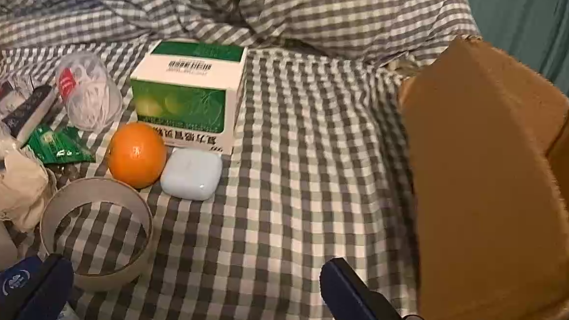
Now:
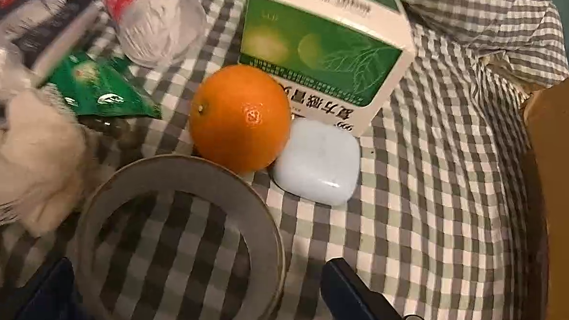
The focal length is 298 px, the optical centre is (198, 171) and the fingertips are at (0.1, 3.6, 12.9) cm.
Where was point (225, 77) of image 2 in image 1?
[121, 132]
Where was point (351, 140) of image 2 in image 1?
[214, 157]
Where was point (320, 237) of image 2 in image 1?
[193, 220]
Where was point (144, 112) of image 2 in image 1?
[84, 159]
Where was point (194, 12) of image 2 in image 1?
[116, 90]
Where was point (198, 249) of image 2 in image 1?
[114, 233]
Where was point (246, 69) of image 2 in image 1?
[133, 125]
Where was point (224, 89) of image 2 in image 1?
[121, 139]
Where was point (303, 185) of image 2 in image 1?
[180, 190]
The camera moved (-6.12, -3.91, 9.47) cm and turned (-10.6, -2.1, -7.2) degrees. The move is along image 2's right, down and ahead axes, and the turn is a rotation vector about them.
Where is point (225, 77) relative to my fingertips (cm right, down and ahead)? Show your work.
In image 1: (121, 132)
Lens distortion: small
Without the rotation = (121, 132) rotated by (10.6, 2.1, 7.2) degrees = (139, 65)
Disparity in x = 139 − 225 = -86 px
Pixels from centre = 139 − 198 = -59 px
Depth = (focal length × move right − pixels from centre × move ahead) / disparity = (298 × (-6.12) − (-59) × 9.47) / (-86) = (-1823.76 − (-558.73)) / (-86) = -1265.03 / (-86) = 14.7 cm
Right of the camera ≈ 1.4 cm
Down from the camera ≈ -4.8 cm
From the fingertips = (right, down, depth) − fingertips = (1.4, -4.8, 14.7) − (0.1, 3.6, 12.9) = (1.3, -8.4, 1.8) cm
Between the fingers? no
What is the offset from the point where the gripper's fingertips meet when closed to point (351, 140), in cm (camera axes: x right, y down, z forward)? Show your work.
In image 1: (214, 157)
Lens distortion: too large to triangulate
Depth by eye ≈ 15.4 cm
Right of the camera ≈ 8.7 cm
Down from the camera ≈ -1.8 cm
From the fingertips = (right, down, depth) − fingertips = (8.7, -1.8, 15.4) − (0.1, 3.6, 12.9) = (8.6, -5.4, 2.5) cm
Between the fingers? no
